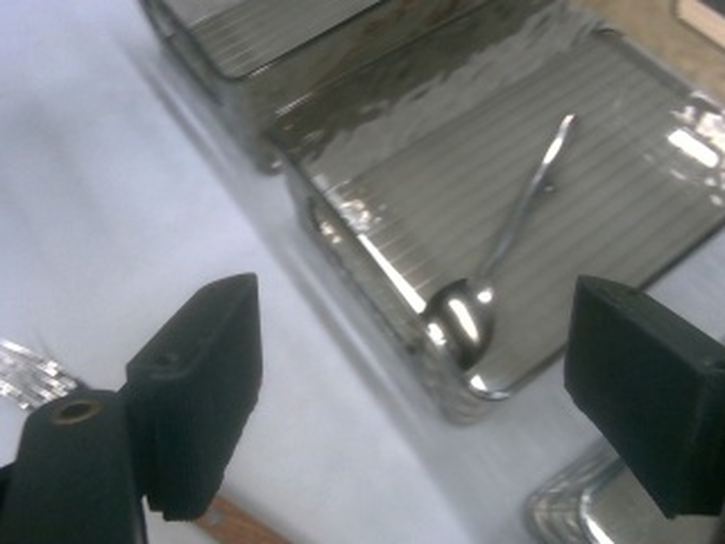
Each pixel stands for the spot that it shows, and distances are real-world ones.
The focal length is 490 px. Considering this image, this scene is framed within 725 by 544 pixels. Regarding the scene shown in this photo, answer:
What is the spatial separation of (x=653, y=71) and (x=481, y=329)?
0.217 m

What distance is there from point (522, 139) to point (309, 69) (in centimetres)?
13.7

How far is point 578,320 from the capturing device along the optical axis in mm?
93

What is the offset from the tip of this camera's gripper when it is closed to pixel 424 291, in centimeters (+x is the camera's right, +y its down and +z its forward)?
(2.3, 0.4, 14.9)

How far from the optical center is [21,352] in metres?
0.259

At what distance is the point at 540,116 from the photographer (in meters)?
0.306

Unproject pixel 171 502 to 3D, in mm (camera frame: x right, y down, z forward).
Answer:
(-27, 32, 69)

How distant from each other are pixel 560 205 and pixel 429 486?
0.168 metres

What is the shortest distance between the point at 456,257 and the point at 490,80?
0.120 metres

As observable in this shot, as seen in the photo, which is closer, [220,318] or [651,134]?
[220,318]

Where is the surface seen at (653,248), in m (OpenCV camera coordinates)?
(0.158, -0.013, 0.264)

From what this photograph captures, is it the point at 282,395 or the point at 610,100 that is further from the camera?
the point at 610,100

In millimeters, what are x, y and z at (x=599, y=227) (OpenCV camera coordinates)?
(131, -24, 271)

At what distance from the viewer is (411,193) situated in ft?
0.942

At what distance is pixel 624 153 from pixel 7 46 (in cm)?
42.9

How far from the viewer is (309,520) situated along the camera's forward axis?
0.219m

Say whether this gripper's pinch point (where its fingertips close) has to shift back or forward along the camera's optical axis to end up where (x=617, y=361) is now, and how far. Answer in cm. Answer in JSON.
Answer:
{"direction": "back", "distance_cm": 2.9}

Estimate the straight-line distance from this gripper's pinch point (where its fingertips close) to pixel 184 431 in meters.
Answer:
0.059

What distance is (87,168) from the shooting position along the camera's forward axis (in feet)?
1.012

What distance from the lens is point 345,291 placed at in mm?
264

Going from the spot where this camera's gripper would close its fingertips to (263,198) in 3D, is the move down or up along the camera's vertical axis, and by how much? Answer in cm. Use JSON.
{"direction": "up", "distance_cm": 5.0}

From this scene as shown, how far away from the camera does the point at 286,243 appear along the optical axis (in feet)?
0.915

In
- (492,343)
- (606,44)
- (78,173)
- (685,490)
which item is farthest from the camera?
(606,44)

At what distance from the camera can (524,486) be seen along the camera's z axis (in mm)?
220

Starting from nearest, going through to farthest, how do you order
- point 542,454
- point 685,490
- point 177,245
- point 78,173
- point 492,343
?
1. point 685,490
2. point 542,454
3. point 492,343
4. point 177,245
5. point 78,173

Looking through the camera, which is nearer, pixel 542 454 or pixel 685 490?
pixel 685 490

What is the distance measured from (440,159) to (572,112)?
91 millimetres
